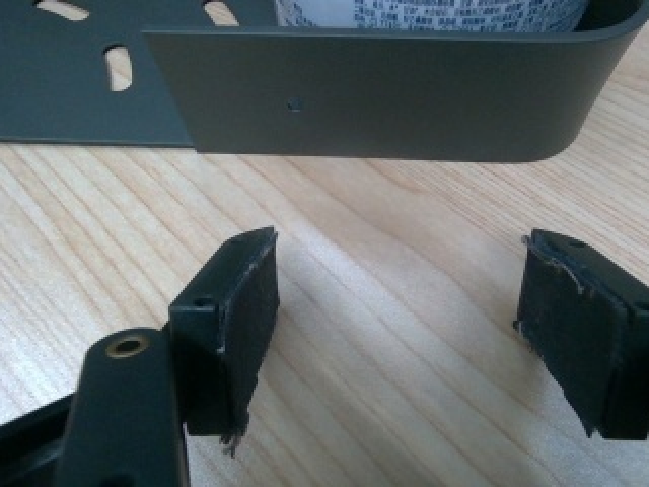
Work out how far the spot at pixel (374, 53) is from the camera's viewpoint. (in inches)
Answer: 3.9
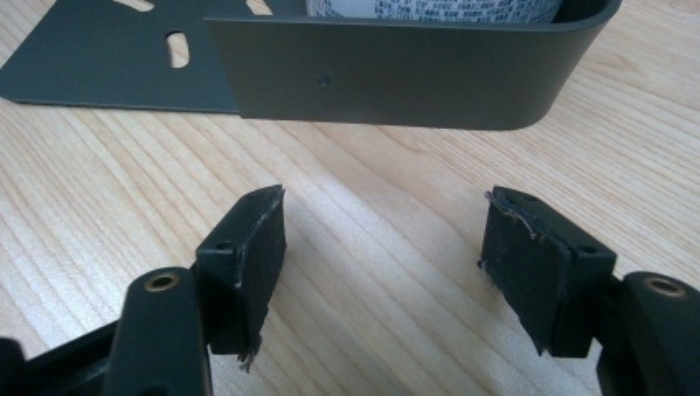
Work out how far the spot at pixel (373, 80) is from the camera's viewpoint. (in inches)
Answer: 4.5
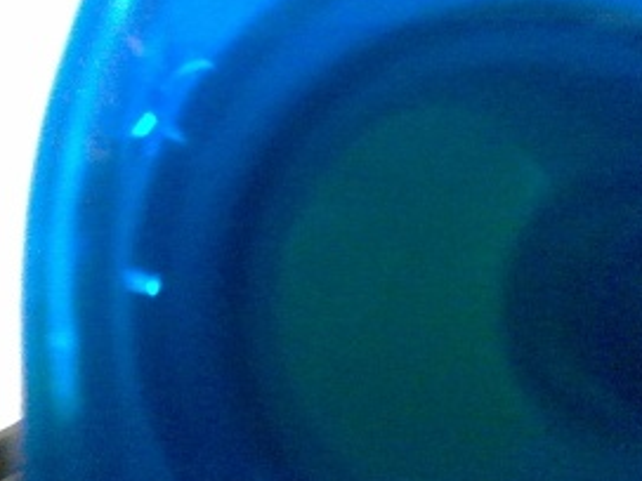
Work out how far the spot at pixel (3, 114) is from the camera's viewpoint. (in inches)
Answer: 7.2
